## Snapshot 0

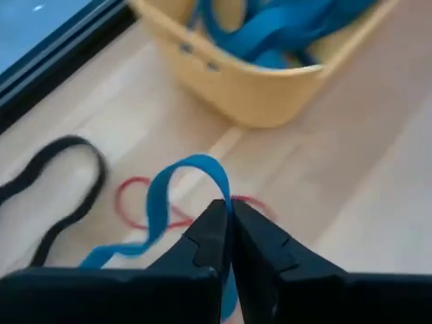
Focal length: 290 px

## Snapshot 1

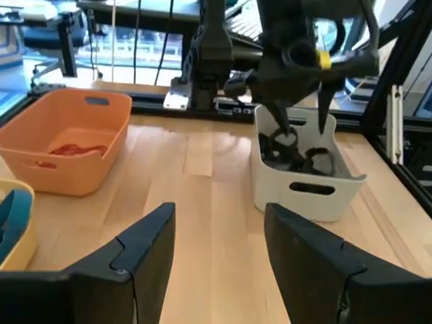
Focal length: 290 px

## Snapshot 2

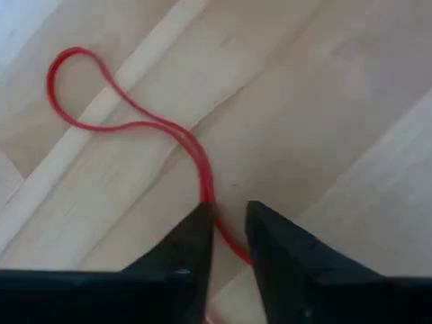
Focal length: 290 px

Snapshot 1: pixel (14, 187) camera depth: 30 cm
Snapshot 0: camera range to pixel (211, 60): 15 cm
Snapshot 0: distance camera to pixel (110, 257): 18 cm
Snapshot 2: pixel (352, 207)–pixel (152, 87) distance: 8 cm
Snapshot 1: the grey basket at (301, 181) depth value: 37 cm
